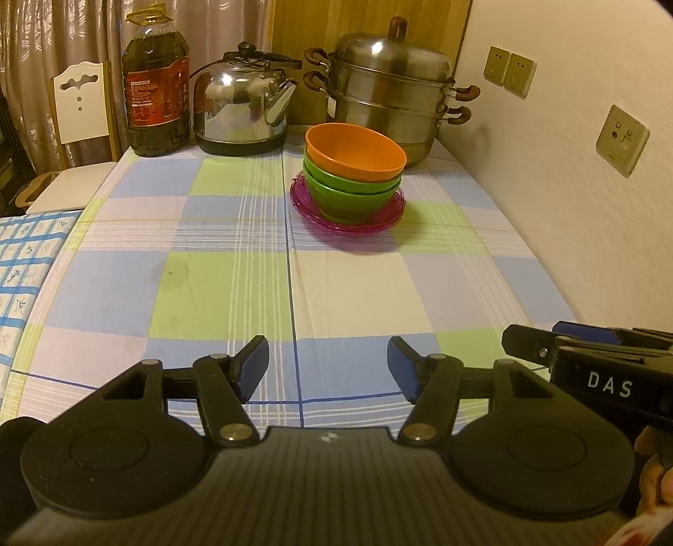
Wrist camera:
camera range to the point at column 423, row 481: 4.5 cm
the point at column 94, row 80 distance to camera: 93.1 cm
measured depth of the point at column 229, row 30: 115.5 cm
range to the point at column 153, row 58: 44.9 cm
